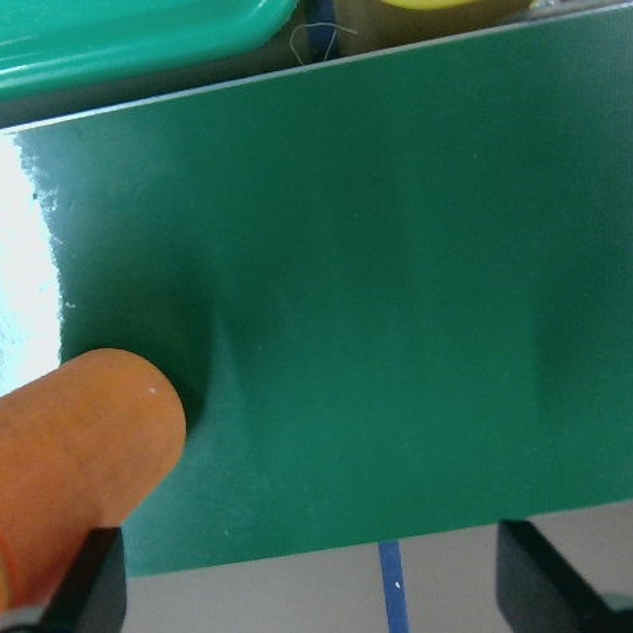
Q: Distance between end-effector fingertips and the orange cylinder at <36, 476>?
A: 7.1 centimeters.
